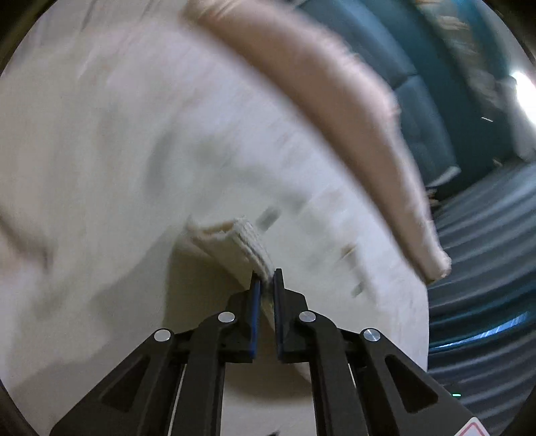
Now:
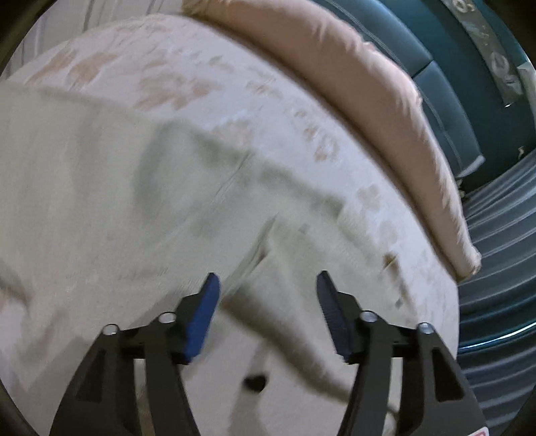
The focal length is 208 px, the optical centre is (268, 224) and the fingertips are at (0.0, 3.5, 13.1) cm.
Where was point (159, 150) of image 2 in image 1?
[158, 148]
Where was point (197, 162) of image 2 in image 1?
[188, 158]
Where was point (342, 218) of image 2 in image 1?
[305, 210]
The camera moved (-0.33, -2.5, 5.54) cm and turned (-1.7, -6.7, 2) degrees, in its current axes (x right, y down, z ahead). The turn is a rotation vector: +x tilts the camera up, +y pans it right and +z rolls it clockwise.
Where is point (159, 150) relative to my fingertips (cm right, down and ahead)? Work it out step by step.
Match in image 1: (158, 148)
Lens distortion: too large to triangulate
Estimated depth ≈ 15.6 cm
Right of the camera ≈ -9.7 cm
Down from the camera ≈ -6.6 cm
Offset = (right, down, depth) − fingertips = (-9.7, -6.6, 15.6) − (0.0, 3.5, 13.1) = (-9.7, -10.1, 2.5) cm
Between the fingers? no
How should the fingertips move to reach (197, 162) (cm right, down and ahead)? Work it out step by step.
Match in image 1: (188, 158)
Lens distortion: too large to triangulate
Estimated depth ≈ 17.6 cm
Right of the camera ≈ -6.5 cm
Down from the camera ≈ -5.7 cm
Offset = (right, down, depth) − fingertips = (-6.5, -5.7, 17.6) − (0.0, 3.5, 13.1) = (-6.5, -9.2, 4.5) cm
Between the fingers? no
